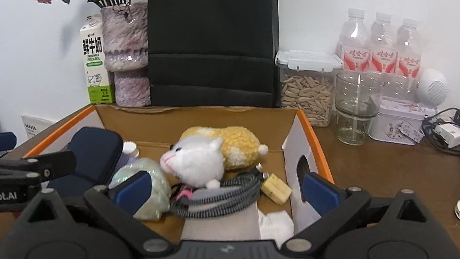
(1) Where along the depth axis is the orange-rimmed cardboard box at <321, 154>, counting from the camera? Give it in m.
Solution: 0.221 m
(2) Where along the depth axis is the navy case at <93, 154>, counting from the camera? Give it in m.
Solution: 0.240 m
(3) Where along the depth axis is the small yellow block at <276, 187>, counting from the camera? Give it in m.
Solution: 0.256 m
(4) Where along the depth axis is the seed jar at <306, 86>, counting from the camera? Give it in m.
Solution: 0.406 m
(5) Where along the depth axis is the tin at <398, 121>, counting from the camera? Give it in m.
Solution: 0.352 m
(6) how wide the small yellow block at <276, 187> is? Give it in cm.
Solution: 2.3 cm
